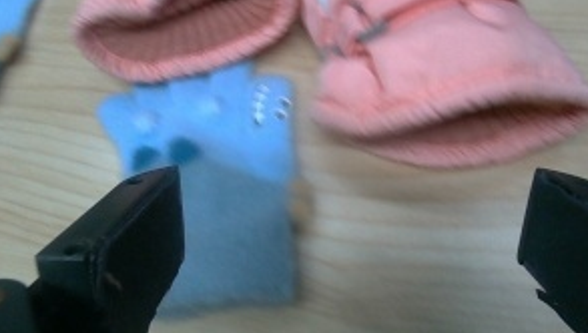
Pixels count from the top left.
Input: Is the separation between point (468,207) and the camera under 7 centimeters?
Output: No.
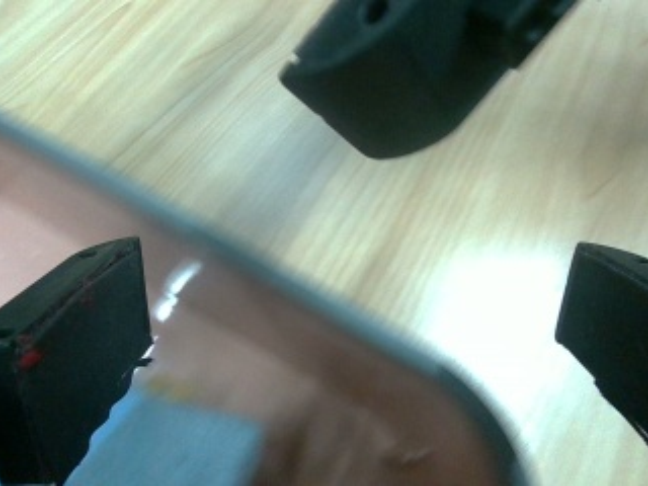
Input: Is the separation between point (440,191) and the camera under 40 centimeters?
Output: Yes.
